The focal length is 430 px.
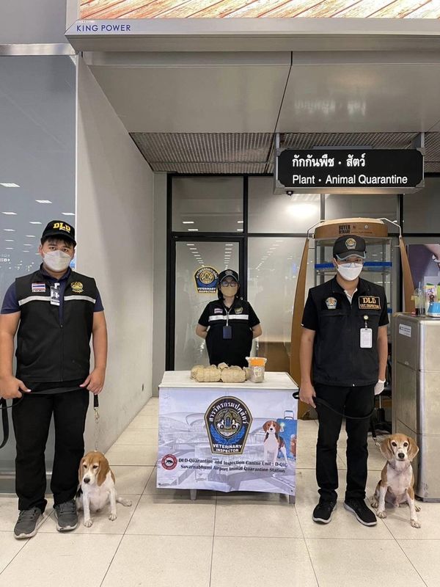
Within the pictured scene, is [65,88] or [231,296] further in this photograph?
[231,296]

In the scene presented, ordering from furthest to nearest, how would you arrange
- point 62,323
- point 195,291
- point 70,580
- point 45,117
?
point 195,291
point 45,117
point 62,323
point 70,580

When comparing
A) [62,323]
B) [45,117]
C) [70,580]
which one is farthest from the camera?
[45,117]

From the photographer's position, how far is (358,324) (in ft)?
8.94

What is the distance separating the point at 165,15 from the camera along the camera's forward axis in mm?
2840

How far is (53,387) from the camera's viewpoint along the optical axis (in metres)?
2.57

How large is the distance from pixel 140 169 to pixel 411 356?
3674 millimetres

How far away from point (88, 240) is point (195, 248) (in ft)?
9.23

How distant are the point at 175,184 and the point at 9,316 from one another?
3996 millimetres

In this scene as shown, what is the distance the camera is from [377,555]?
2.33 metres

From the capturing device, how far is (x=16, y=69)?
10.3 feet

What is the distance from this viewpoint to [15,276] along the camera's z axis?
3.08 metres

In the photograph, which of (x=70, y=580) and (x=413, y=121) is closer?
(x=70, y=580)

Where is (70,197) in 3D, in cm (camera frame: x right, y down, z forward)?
(-109, -69, 311)

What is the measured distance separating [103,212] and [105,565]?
2627mm

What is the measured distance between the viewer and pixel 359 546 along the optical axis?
2420mm

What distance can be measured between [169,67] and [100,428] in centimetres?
292

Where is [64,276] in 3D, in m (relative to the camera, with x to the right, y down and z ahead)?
(-0.95, -0.11, 2.64)

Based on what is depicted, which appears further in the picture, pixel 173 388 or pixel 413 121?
pixel 413 121

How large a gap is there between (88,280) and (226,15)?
6.43 feet

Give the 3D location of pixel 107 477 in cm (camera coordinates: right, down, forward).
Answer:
(-70, 114, 267)

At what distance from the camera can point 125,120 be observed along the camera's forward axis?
13.6 ft

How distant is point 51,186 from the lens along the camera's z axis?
312cm
